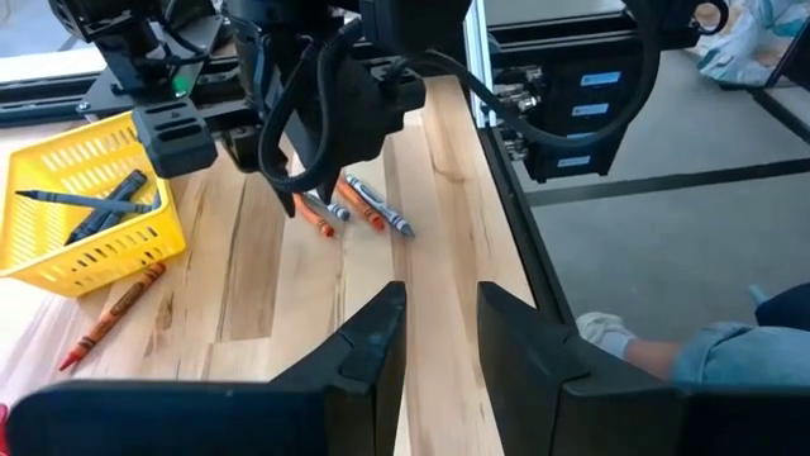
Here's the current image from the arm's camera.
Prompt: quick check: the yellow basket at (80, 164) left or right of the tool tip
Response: Horizontally, the yellow basket is offset from the gripper to the left.

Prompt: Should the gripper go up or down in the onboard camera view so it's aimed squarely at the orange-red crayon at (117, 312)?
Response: In the wrist camera frame, the gripper points at the orange-red crayon at (117, 312) by going down.

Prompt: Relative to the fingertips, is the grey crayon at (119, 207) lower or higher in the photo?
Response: In the photo, the grey crayon at (119, 207) appears higher than the fingertips.

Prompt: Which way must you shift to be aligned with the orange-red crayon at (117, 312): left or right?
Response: To grasp the orange-red crayon at (117, 312), the jaws have to slide left.

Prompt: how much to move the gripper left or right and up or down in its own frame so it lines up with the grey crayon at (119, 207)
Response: The in-plane displacement from the gripper axis to the grey crayon at (119, 207) amounts to 0.259 m left and 0.044 m down.

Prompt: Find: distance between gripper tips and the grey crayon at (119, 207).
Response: From the fingertips, the distance to the grey crayon at (119, 207) comes to 0.354 m.

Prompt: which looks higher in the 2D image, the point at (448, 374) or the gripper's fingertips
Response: In the 2D image, the gripper's fingertips appear higher than the point at (448, 374).

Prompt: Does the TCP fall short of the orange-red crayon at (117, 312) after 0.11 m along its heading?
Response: Yep.

